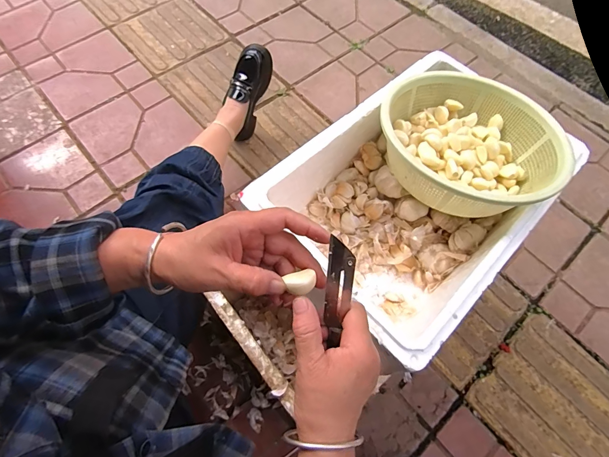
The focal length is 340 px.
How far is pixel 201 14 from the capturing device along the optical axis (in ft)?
3.990

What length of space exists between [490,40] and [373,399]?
1.272 metres

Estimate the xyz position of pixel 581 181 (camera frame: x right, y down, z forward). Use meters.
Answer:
(0.798, -0.137, 0.975)

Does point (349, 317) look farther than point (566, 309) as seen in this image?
No

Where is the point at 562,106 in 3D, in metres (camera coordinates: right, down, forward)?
(0.835, -0.394, 1.095)

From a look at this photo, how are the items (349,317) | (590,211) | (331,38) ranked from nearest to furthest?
1. (349,317)
2. (590,211)
3. (331,38)

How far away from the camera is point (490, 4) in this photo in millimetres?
1383

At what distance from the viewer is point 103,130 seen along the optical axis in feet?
3.289

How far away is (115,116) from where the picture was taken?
1.025 metres

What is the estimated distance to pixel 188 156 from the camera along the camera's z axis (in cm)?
73.5

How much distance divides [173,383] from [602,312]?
38.38 inches

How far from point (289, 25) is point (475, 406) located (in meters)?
1.277

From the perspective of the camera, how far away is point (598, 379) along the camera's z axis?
0.762 m

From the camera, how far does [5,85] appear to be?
1079 millimetres

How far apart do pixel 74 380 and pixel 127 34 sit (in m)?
1.283

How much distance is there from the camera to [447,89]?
21.45 inches

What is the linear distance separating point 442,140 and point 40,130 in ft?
3.649

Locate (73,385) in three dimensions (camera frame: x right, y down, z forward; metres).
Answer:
(-0.186, 0.126, 0.273)

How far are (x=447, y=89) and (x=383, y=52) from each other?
28.56 inches

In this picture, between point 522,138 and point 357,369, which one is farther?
point 522,138

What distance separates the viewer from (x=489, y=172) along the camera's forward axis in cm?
50.3

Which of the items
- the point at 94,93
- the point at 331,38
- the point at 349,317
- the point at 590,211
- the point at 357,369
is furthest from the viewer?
the point at 331,38

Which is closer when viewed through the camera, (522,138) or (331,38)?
(522,138)
